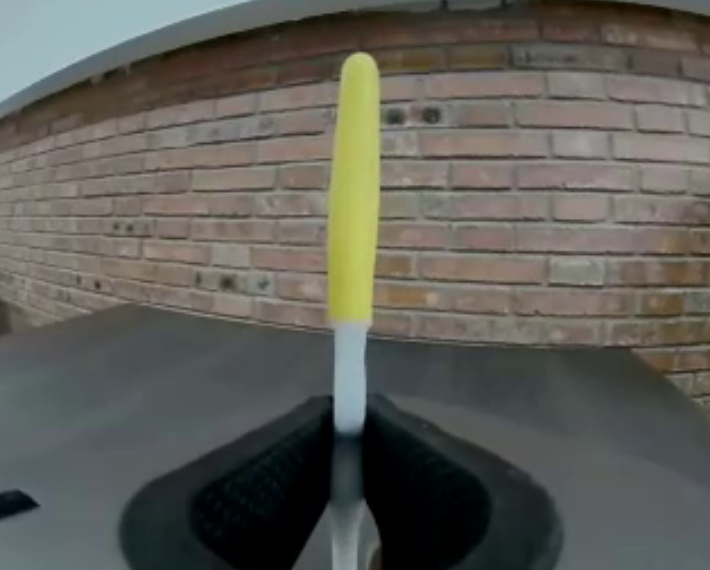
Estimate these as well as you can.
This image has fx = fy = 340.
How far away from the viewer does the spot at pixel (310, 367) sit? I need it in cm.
57.1 cm
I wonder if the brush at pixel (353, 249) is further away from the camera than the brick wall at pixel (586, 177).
no
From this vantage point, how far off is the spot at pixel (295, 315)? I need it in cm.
74.2 cm
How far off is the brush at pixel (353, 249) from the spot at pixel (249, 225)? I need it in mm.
675 mm
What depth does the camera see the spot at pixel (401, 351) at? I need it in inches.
24.9 in
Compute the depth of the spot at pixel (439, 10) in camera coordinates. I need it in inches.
21.3 in
